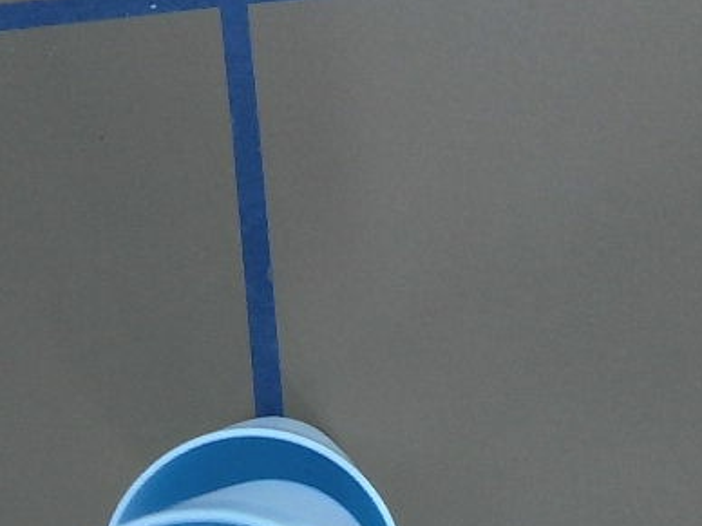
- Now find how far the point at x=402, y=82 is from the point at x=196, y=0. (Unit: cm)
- Around 8.0 centimetres.
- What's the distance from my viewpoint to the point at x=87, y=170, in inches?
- Around 11.7 inches.
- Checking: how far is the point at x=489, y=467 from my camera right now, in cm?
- Around 29.3 centimetres.
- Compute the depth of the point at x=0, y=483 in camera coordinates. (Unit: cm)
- Around 29.3 centimetres.
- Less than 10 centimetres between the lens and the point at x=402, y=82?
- Nope.
